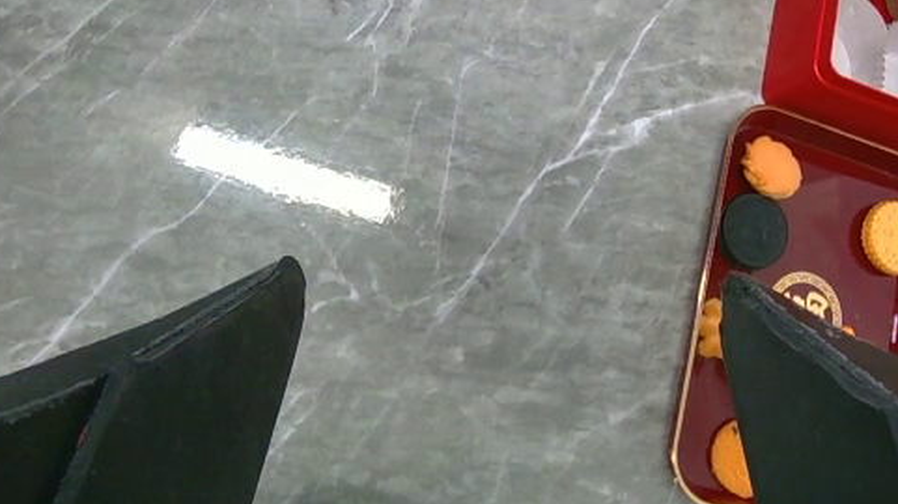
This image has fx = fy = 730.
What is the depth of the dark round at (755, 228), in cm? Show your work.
Physical span ≈ 4.4 cm
Edges: (755, 195), (755, 267)
Span in pixels = 267 − 195 = 72 px
Distance from the camera = focal length × physical span / span in pixels = 730 × 4.4 / 72 = 44.6 cm
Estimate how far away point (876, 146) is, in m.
0.47
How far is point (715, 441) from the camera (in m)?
0.42
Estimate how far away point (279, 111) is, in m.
0.39
